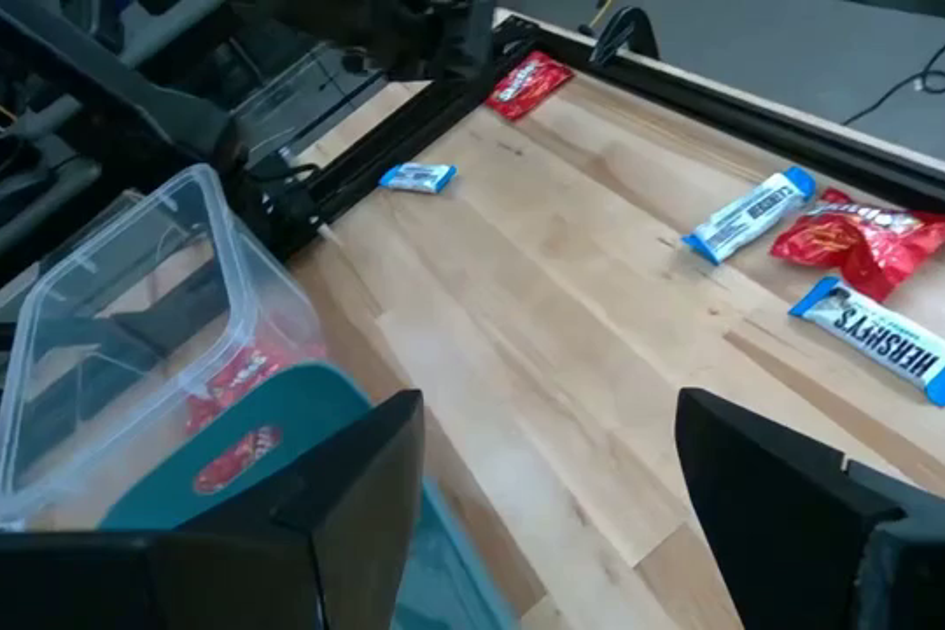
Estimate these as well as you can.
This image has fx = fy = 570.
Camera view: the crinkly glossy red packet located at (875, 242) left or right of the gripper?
right

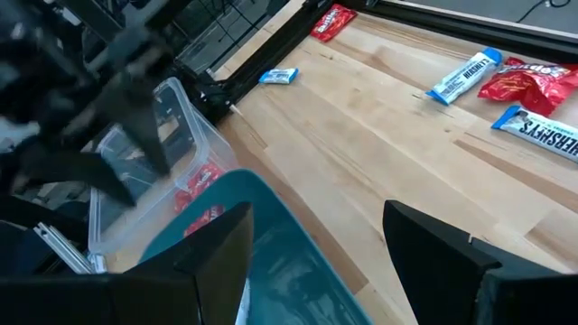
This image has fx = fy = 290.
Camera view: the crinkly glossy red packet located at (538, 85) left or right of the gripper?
right

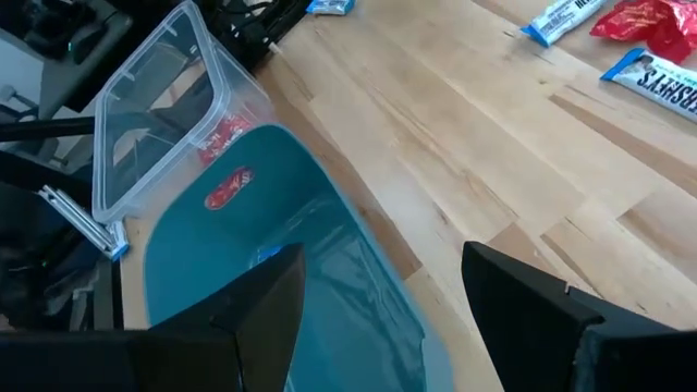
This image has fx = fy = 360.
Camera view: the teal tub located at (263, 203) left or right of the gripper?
left

